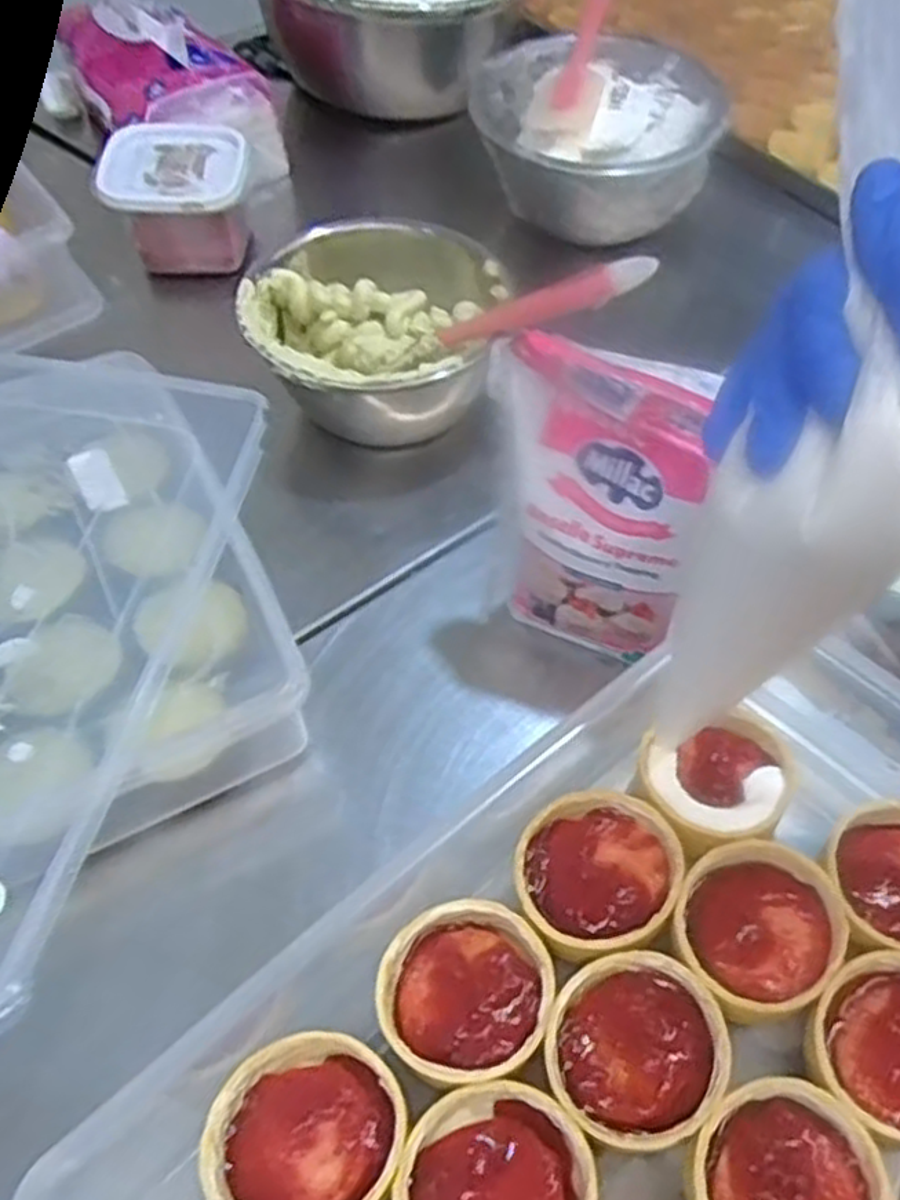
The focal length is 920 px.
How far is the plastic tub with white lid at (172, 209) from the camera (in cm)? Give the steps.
Edges: (93, 189), (248, 189)
True size ≈ 12.0 cm
Size in pixels = 248 - 93 = 155 px
Distance from the camera = focal length × true size / size in pixels = 920 × 12.0 / 155 = 71.2 cm
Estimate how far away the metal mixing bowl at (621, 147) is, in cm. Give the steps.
Edges: (467, 112), (729, 112)
True size ≈ 20.8 cm
Size in pixels = 729 - 467 = 262 px
Distance from the camera = focal length × true size / size in pixels = 920 × 20.8 / 262 = 73.0 cm
